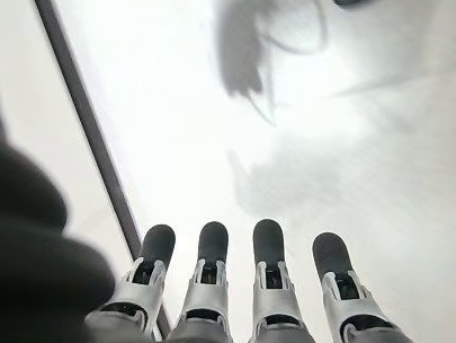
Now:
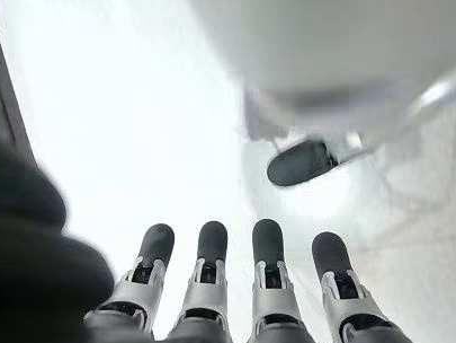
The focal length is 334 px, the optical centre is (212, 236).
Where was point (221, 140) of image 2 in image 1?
out of view
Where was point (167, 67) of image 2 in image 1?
out of view
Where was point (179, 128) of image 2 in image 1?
out of view
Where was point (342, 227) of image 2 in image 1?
[425, 39]
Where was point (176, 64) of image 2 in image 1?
out of view
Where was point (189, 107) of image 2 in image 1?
out of view
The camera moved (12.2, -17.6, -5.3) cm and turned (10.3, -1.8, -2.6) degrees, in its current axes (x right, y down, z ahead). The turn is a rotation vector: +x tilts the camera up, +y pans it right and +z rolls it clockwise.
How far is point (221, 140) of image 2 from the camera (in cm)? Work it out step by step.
In image 1: out of view, so can't triangulate
Estimated depth ≈ 63.0 cm
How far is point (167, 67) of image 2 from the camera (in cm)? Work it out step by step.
In image 1: out of view, so can't triangulate
Estimated depth ≈ 63.0 cm
